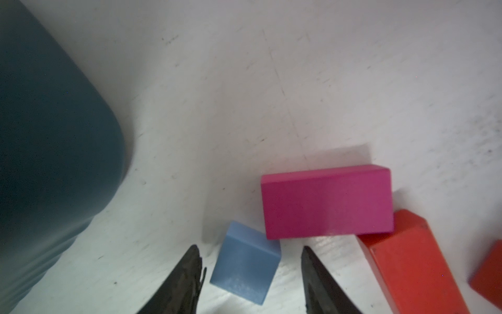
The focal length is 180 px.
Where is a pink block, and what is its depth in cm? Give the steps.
Pixel: (325, 201)
Endpoints: (263, 206), (392, 198)
Apparent size = sqrt((392 - 263)**2 + (206 - 198)**2) = 129 px
Actual size ~ 5.9 cm
Depth = focal length * actual size / apparent size = 180 * 5.9 / 129 = 8.2 cm
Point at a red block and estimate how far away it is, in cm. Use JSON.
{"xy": [413, 266], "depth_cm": 8.4}
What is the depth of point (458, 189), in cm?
9.1
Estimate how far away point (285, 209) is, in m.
0.085
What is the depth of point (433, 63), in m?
0.086
